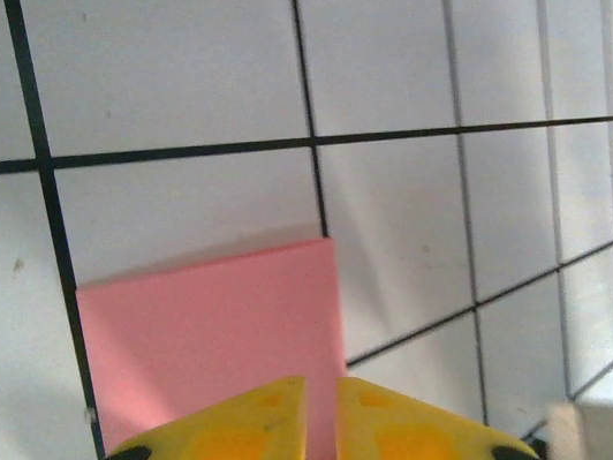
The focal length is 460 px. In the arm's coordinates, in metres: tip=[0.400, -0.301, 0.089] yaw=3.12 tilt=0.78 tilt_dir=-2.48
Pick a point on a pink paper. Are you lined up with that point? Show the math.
Pink paper: at (184, 339)
Going straight down, the gripper lands at: (175, 330)
Gap right in the picture ≈ 0.003 m
Gap up in the picture ≈ -0.004 m
Picture right, in the arm's axes = (cos(yaw), sin(yaw)) = (cos(3.12), sin(3.12)) = (-1.000, 0.022)
Picture up, in the arm's axes = (-sin(yaw), cos(yaw)) = (-0.022, -1.000)
Move = gap right × picture right + gap up × picture up = 0.003 × (-1.000, 0.022) + (-0.004) × (-0.022, -1.000) = (-0.003, 0.004) m
New position = tip + move = (0.400, -0.301) + (-0.003, 0.004) = (0.397, -0.297) m
Distance to move = √((-0.003)² + 0.004²) = 0.005 m
Lined up (within 0.02 m)? 0.005 < 0.02, so yes
